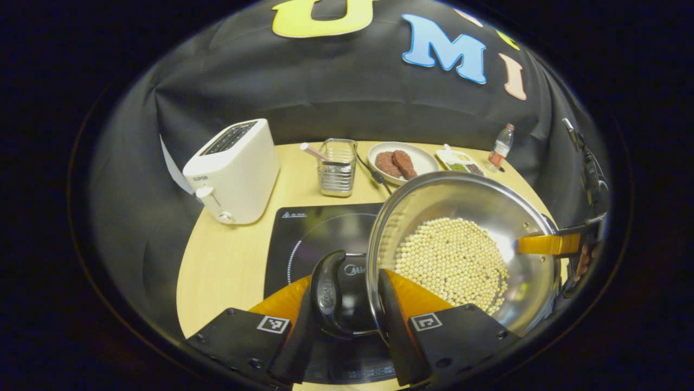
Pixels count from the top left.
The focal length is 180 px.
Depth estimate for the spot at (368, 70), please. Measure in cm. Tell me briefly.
The depth of the spot at (368, 70) is 33.6 cm.
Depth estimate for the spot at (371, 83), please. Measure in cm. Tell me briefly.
The depth of the spot at (371, 83) is 37.0 cm.
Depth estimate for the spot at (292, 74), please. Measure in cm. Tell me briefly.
The depth of the spot at (292, 74) is 32.8 cm.
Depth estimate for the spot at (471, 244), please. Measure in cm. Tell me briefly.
The depth of the spot at (471, 244) is 19.0 cm.
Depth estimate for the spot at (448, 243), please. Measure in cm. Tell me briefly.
The depth of the spot at (448, 243) is 19.4 cm.
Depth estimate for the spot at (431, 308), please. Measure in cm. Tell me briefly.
The depth of the spot at (431, 308) is 7.5 cm.
